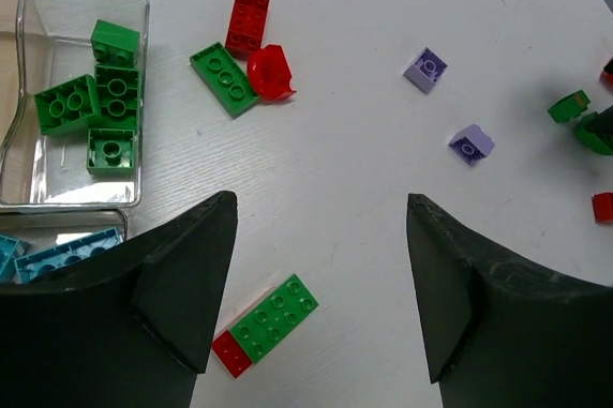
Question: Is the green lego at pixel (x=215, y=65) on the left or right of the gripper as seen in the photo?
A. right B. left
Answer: B. left

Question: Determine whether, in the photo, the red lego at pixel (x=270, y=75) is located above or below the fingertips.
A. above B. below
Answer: A. above

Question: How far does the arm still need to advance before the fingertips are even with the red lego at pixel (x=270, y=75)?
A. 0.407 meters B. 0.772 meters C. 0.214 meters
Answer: C. 0.214 meters

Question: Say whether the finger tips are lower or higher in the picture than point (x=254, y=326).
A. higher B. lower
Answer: A. higher

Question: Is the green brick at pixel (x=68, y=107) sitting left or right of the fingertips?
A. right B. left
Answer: B. left

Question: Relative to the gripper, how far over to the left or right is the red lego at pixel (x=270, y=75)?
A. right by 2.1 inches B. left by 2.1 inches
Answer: B. left by 2.1 inches

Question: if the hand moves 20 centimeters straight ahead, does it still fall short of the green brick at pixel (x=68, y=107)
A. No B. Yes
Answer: A. No

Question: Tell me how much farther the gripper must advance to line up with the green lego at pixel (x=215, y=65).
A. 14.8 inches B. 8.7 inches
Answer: B. 8.7 inches

